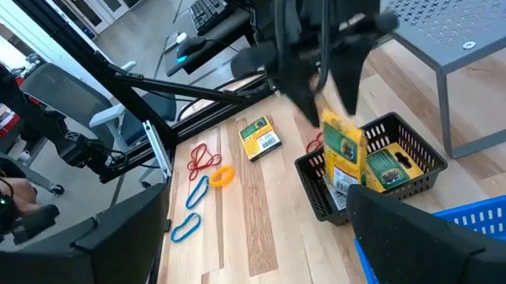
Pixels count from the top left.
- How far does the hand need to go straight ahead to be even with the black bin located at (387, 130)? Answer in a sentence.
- The remaining forward travel before the fingers are even with the black bin located at (387, 130) is 11.1in.
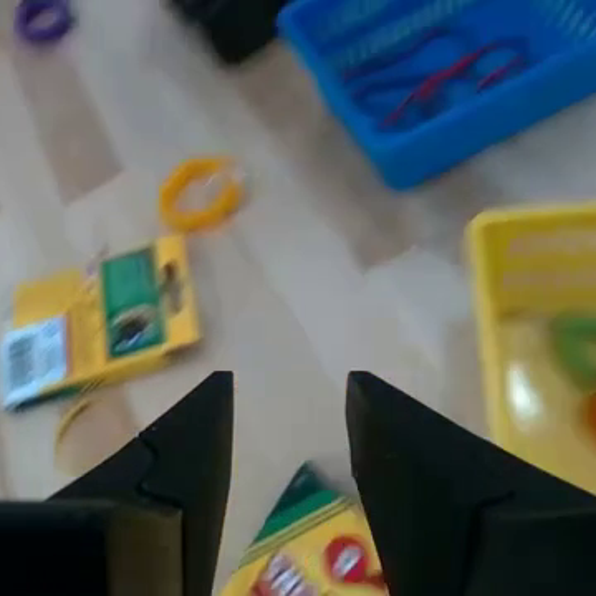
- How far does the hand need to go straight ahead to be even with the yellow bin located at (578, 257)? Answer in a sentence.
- The remaining forward travel before the fingers are even with the yellow bin located at (578, 257) is 4.4in.
